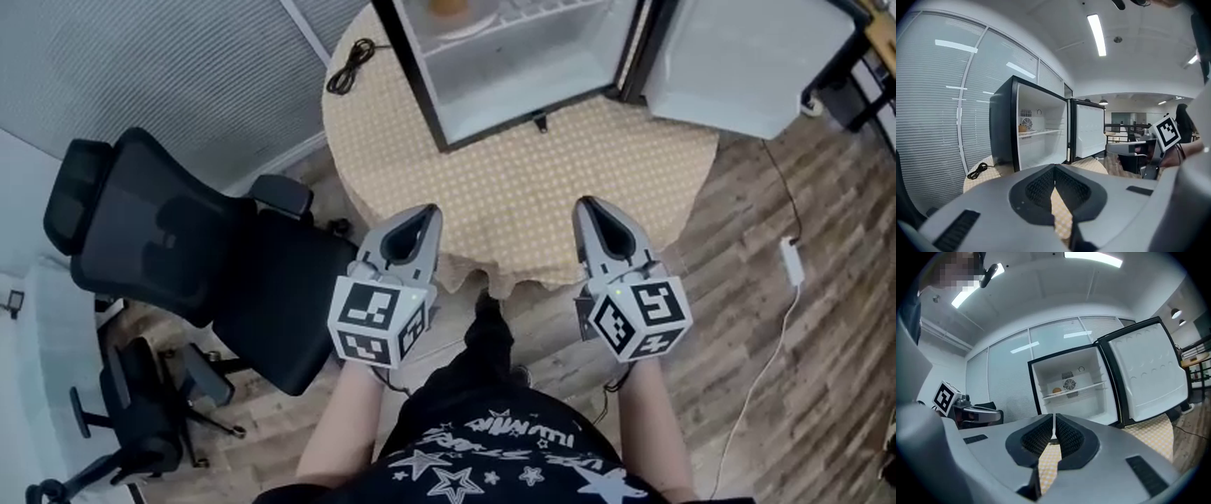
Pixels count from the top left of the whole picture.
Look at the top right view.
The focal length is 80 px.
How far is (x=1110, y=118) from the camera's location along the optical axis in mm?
3327

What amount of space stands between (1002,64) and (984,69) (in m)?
0.259

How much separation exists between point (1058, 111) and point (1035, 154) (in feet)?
1.221

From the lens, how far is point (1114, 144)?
0.176 m

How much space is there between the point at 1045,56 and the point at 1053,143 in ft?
6.541

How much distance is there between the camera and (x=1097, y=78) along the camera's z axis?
257.4 centimetres

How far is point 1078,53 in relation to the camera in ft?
7.154

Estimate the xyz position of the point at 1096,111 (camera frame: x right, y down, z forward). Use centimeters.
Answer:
(37.1, -12.9, 65.0)

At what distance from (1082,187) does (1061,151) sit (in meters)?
0.548

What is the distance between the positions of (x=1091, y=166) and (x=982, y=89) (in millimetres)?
1271

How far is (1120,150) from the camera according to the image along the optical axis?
0.160 m

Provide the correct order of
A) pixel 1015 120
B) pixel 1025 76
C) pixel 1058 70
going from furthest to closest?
1. pixel 1058 70
2. pixel 1025 76
3. pixel 1015 120

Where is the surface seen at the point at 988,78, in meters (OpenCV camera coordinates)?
(-0.749, -0.551, 0.693)

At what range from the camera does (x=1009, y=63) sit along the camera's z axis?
88.3cm

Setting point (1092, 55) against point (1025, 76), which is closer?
point (1025, 76)

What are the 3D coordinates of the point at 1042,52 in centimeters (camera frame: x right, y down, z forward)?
(-24.0, -164.9, 141.7)

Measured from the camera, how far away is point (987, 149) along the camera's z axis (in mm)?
748

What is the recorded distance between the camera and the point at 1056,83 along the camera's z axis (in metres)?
1.987

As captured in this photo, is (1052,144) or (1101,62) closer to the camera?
(1052,144)

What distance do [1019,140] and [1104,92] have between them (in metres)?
3.216

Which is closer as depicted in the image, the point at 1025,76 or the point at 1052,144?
the point at 1052,144

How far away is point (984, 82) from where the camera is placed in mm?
666

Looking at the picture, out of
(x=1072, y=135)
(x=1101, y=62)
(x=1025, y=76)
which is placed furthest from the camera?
(x=1101, y=62)
